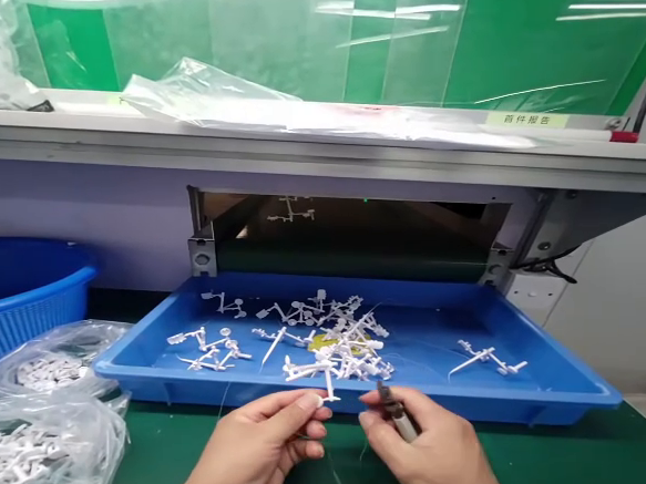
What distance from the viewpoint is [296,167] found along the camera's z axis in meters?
0.458

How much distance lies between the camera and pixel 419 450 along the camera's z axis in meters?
0.227

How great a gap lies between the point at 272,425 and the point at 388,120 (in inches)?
18.58

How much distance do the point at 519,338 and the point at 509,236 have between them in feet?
0.817

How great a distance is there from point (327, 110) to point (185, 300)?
1.385 ft

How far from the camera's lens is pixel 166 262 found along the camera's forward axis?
646mm

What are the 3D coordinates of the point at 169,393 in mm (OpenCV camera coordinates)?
(-171, 221, 352)

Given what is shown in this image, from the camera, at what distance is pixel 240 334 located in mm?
533

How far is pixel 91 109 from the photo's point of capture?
0.495m

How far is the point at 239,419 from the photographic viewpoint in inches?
10.03

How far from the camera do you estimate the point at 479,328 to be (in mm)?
621

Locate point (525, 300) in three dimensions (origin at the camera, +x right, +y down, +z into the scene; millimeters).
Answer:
(366, 142, 631)

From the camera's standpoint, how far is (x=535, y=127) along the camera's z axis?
1.748 feet

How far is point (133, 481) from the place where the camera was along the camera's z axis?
27.1 centimetres

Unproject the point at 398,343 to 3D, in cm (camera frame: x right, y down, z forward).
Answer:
(12.7, 22.6, 56.3)
